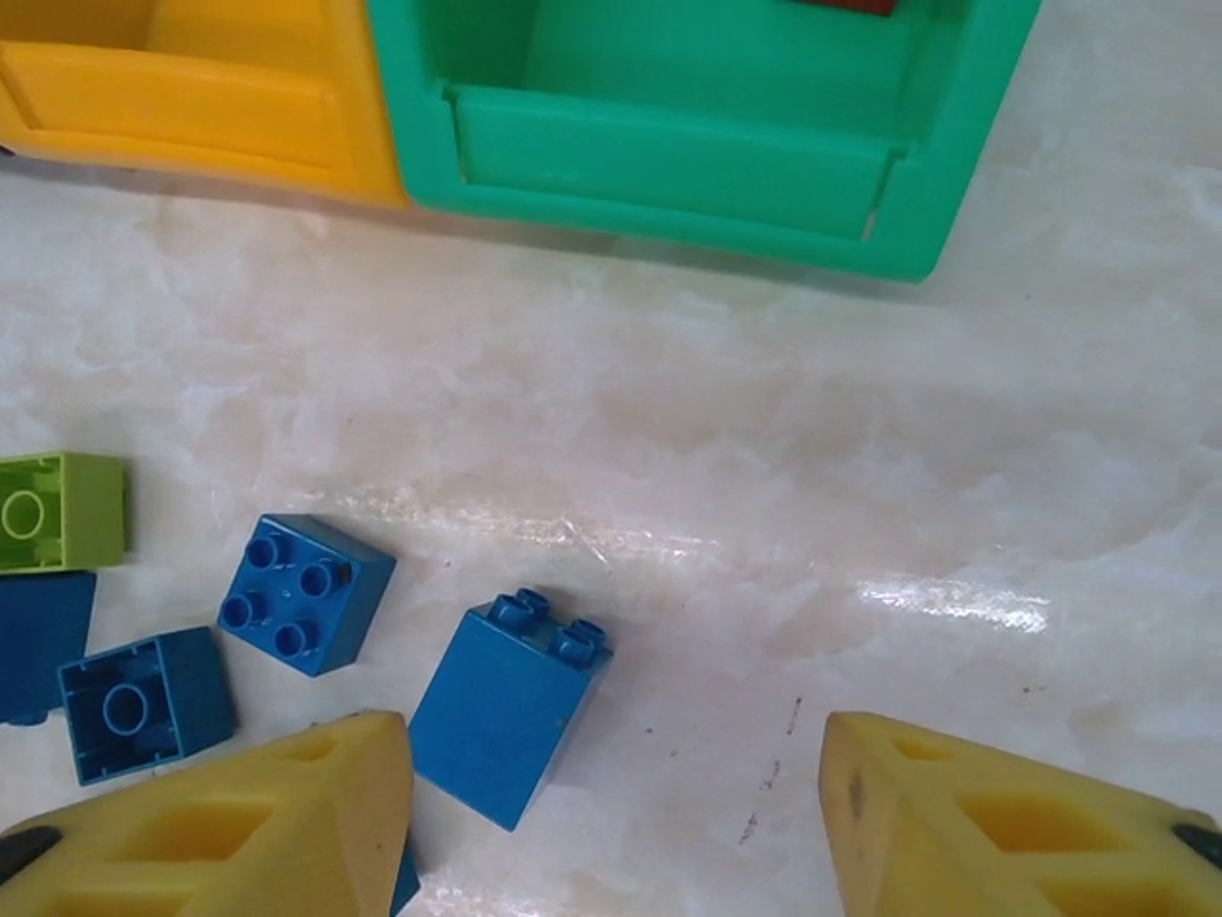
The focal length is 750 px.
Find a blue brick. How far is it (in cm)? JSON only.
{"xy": [308, 587], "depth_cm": 18.5}
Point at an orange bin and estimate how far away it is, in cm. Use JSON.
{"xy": [260, 90], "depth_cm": 17.1}
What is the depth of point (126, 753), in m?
0.19
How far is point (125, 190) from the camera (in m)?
0.23
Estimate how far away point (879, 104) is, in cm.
18.7
